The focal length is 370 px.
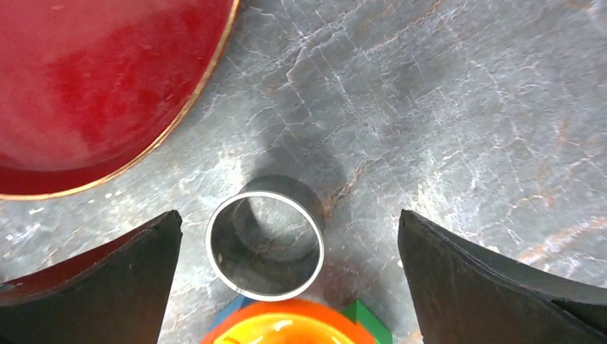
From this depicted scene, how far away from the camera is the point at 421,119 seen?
0.632 feet

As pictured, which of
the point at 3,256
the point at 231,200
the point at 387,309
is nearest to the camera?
the point at 231,200

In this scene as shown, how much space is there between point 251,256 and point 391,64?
0.134m

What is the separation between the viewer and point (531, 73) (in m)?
0.180

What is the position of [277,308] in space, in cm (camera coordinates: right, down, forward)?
(-1.4, 7.3, 19.8)

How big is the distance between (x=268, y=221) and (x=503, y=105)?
0.457 feet

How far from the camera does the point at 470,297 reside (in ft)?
0.295

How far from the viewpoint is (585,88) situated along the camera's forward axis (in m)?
0.179

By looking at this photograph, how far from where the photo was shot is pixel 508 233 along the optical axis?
0.203 m

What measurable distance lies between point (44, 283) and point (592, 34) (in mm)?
227

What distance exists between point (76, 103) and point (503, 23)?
0.233 metres

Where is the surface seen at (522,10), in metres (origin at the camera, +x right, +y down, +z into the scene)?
(0.101, -0.074, 0.173)

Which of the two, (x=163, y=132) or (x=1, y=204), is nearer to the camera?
(x=163, y=132)

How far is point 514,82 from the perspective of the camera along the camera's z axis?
0.182m

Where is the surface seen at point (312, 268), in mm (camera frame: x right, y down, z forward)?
(4, 51, 197)

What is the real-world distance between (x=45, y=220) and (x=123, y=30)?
0.140 m

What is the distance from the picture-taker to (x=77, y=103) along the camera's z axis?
21.4 centimetres

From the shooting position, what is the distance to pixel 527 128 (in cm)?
18.8

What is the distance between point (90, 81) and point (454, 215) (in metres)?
0.219

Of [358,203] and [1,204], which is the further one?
[1,204]

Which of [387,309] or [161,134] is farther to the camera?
[387,309]

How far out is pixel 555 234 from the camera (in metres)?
0.200

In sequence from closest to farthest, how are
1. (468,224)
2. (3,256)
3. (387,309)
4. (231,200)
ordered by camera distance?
(231,200)
(468,224)
(387,309)
(3,256)
